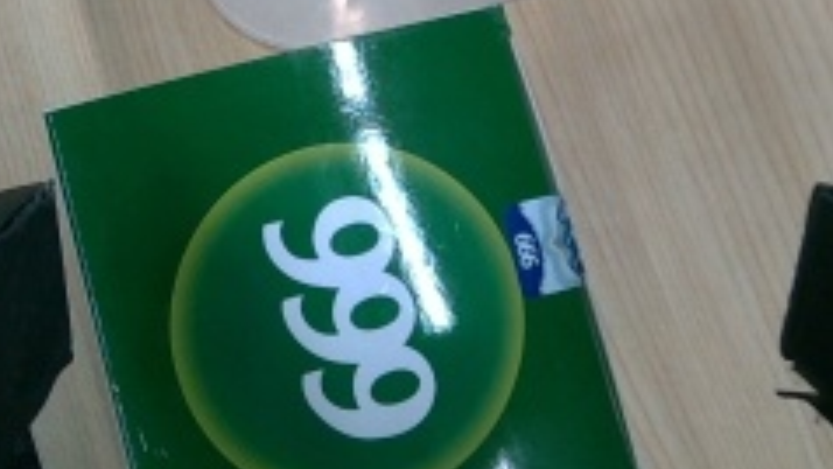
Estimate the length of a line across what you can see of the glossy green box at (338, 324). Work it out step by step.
Physical size ≈ 7.4 cm
Edges: (113, 383), (574, 264)
Size in pixels = sqrt((574 - 113)^2 + (383 - 264)^2) = 476 px
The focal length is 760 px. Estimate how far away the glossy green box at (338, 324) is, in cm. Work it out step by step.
Distance from the camera = focal length * physical size / size in pixels = 760 * 7.4 / 476 = 11.8 cm
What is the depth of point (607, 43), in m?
0.214
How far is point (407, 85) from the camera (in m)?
0.122
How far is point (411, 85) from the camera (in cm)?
12.2
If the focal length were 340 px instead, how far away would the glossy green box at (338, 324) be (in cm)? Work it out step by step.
Distance from the camera = focal length * physical size / size in pixels = 340 * 7.4 / 476 = 5.3 cm
